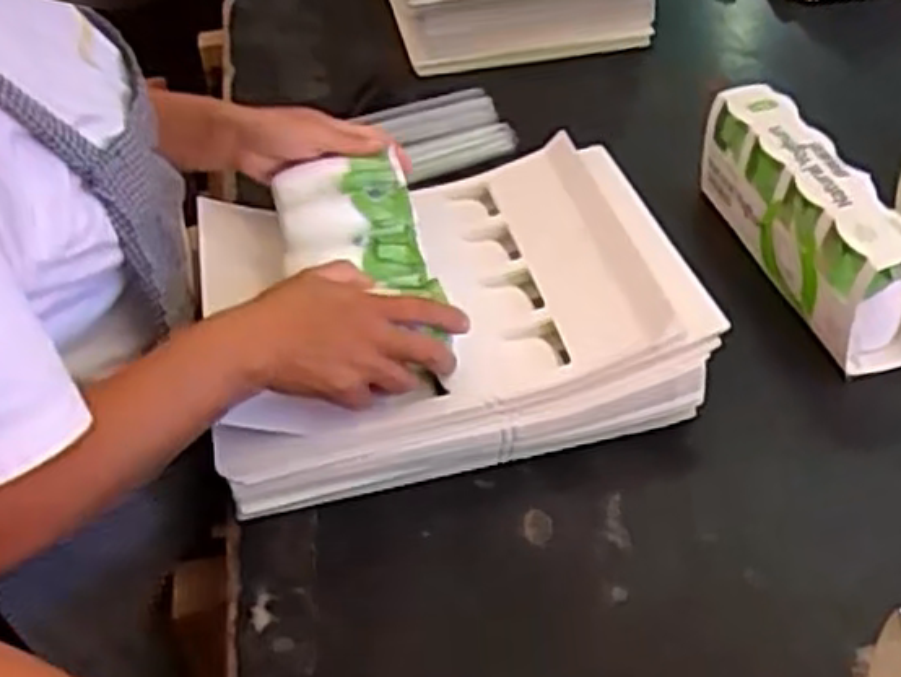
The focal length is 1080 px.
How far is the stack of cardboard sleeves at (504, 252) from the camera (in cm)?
80.0
